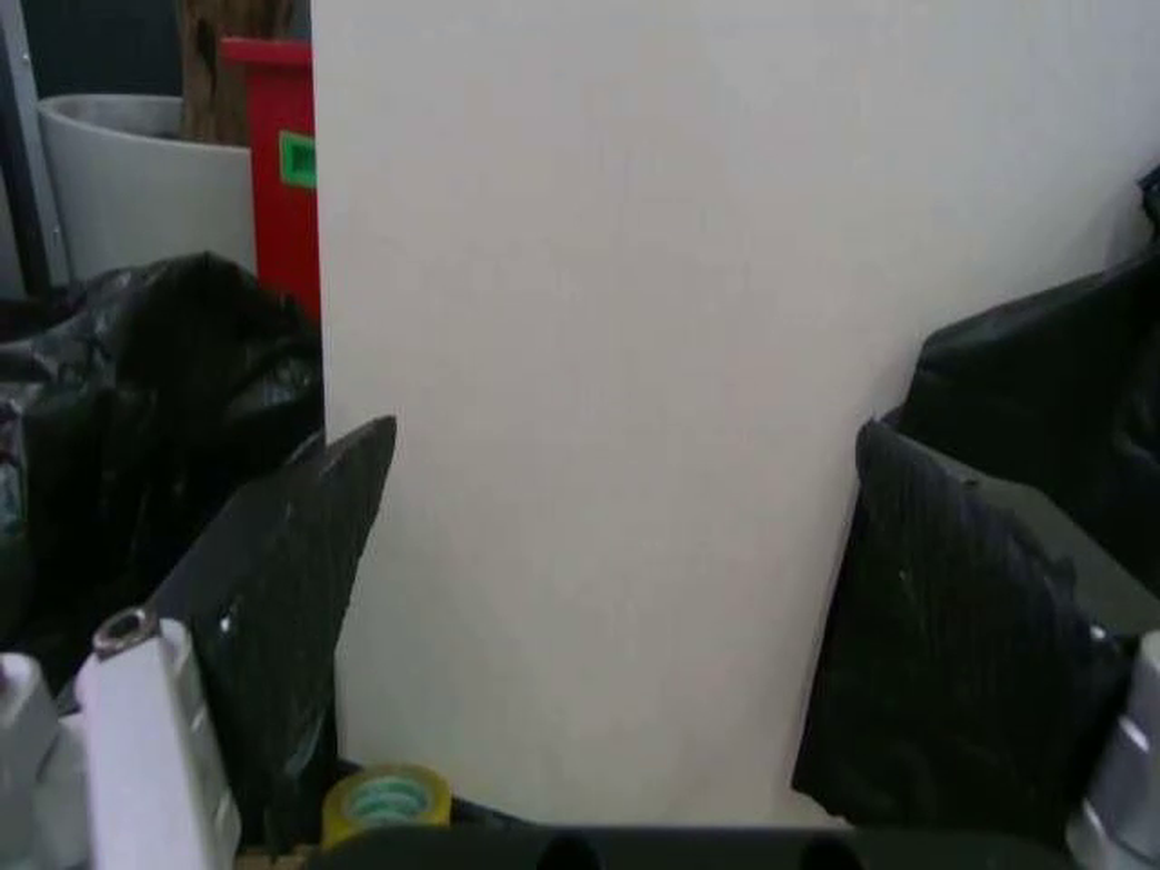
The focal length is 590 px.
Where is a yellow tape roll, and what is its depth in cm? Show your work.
Pixel: (392, 792)
Endpoints: (324, 812), (448, 788)
Apparent size = sqrt((448 - 324)^2 + (812 - 788)^2) = 126 px
True size ≈ 11.9 cm
Depth = focal length * true size / apparent size = 590 * 11.9 / 126 = 55.7 cm
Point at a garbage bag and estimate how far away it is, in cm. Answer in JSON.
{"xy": [164, 385], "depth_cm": 46.1}
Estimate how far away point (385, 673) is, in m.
0.61
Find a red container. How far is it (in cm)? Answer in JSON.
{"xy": [280, 71], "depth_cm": 60.1}
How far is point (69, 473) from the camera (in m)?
0.39
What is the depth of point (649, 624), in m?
0.53
